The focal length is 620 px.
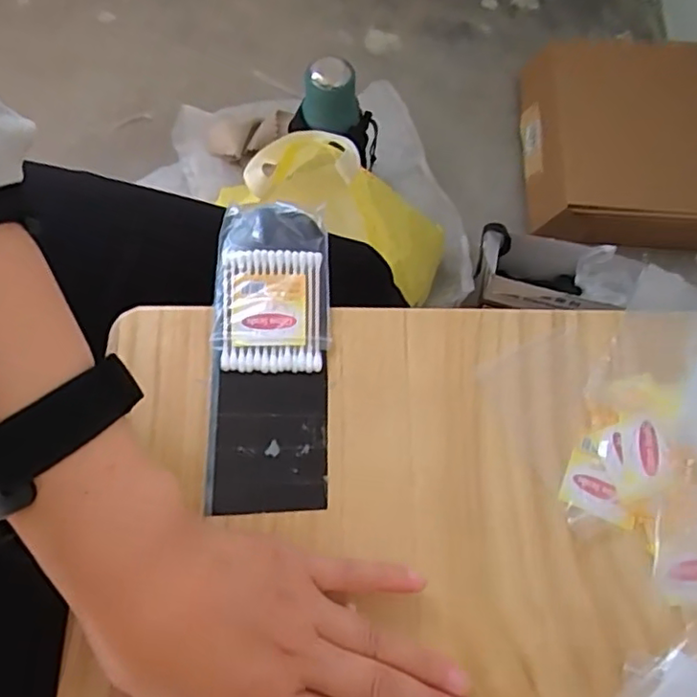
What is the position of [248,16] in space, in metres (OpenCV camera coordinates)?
(-0.195, -0.646, 1.204)

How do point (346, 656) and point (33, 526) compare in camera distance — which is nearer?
point (33, 526)

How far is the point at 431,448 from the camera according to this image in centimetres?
32.1

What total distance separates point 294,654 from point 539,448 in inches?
6.32

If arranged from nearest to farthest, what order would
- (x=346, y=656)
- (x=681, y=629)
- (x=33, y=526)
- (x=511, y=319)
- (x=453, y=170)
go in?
(x=33, y=526), (x=346, y=656), (x=681, y=629), (x=511, y=319), (x=453, y=170)

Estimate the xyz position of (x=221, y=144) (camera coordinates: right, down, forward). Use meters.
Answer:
(-0.196, -0.315, 0.953)

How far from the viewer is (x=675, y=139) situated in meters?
1.33

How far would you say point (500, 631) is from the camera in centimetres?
29.0

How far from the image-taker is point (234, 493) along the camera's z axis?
0.30 m

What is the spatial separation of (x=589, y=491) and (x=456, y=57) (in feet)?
3.52

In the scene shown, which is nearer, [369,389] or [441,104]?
[369,389]

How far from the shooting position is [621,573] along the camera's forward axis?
0.990ft

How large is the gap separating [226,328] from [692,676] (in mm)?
283

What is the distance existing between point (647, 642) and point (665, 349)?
0.15 metres

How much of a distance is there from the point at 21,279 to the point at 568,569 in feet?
0.90

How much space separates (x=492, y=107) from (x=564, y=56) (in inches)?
6.74

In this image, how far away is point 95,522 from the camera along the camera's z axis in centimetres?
21.5

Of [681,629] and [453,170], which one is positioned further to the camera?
[453,170]

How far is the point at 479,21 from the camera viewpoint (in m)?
1.29

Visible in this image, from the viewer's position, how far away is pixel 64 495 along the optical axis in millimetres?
211

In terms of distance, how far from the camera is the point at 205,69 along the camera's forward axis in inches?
44.64

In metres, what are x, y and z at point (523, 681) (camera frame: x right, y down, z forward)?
(0.080, 0.152, 0.283)

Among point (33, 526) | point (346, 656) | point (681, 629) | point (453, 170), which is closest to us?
point (33, 526)
